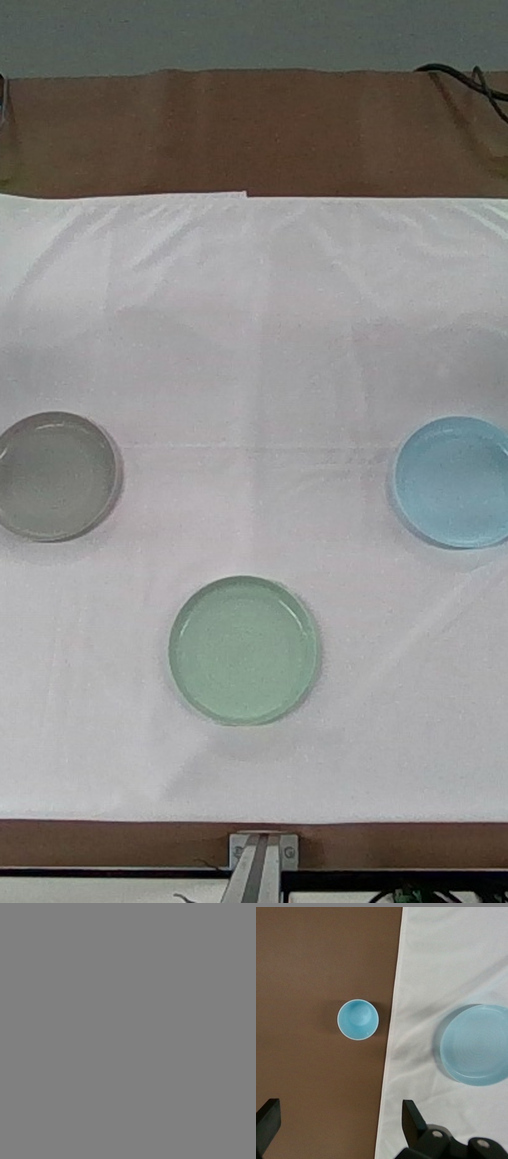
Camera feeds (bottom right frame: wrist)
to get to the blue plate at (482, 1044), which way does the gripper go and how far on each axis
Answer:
right 297mm, up 11mm and forward 298mm
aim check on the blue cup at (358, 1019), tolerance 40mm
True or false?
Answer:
false
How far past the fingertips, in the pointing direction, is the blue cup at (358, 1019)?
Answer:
about 297mm
